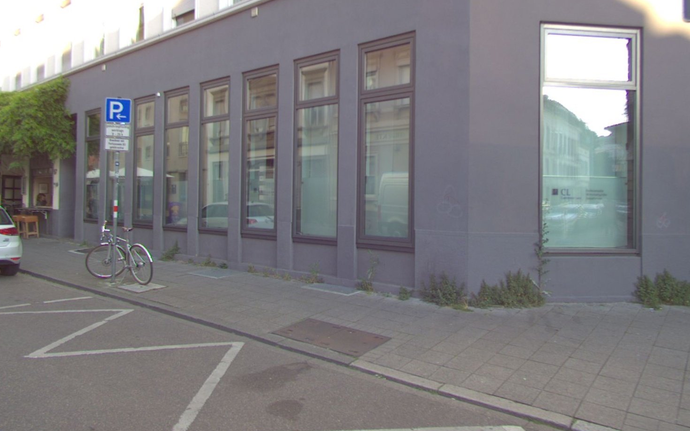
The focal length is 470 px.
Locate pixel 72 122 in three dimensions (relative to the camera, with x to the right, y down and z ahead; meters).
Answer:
(-8.48, -2.81, 14.45)

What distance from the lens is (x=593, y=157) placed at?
22.6 ft

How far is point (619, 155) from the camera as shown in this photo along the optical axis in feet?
22.9

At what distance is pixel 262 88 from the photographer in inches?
382

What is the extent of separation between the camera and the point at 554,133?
6.80 m

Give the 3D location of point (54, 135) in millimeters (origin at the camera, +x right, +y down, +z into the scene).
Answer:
(-8918, -2406, 14246)

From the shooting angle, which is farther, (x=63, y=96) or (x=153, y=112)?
(x=63, y=96)

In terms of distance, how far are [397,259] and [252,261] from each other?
3.30 m

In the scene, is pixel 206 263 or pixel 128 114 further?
pixel 206 263

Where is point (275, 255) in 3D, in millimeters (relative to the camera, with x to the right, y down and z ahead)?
(-1288, 722, 8700)

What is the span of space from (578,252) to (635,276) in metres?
0.88

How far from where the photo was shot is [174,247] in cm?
1078

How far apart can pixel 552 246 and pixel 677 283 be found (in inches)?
75.4

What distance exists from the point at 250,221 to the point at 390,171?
10.9ft

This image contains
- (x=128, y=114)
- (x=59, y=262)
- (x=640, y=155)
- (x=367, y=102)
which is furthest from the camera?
(x=59, y=262)

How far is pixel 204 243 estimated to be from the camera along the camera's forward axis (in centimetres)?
1005

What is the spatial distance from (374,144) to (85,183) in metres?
10.1

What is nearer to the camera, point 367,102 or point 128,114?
point 367,102

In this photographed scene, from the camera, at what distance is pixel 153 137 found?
11.2 meters

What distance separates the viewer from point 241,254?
931 cm

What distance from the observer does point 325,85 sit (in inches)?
332

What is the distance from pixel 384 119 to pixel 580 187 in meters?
3.12

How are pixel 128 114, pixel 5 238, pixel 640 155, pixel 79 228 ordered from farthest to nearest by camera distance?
pixel 79 228, pixel 5 238, pixel 128 114, pixel 640 155
